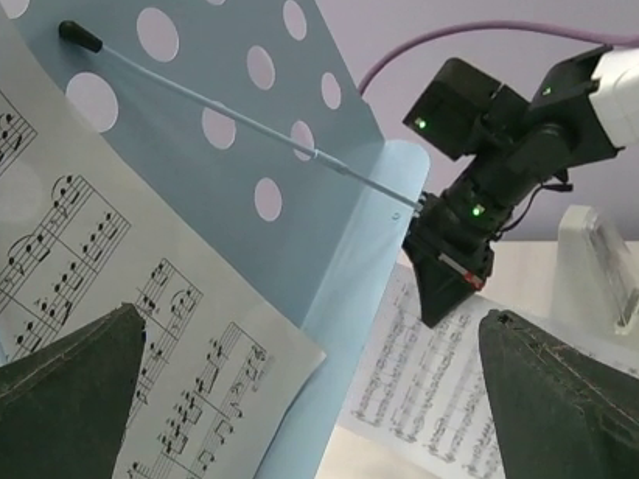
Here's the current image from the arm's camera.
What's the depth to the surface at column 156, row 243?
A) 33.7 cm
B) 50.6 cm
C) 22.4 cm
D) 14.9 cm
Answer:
C
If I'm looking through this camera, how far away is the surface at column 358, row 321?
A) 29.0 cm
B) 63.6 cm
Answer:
A
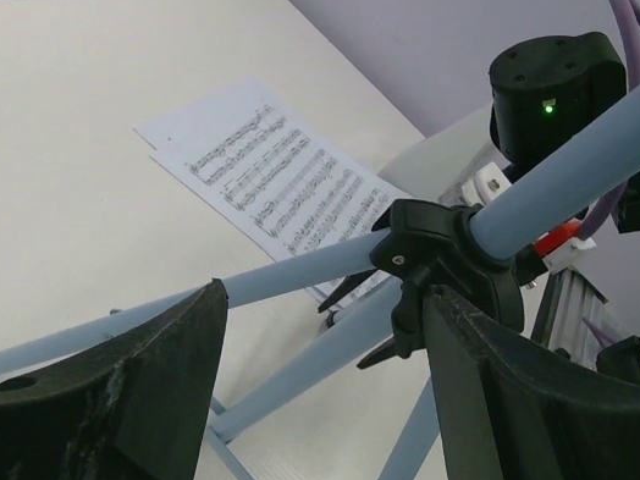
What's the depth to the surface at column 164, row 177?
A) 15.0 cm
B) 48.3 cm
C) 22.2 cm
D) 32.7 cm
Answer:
B
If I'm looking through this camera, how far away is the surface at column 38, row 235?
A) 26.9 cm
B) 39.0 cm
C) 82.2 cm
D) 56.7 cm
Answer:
B
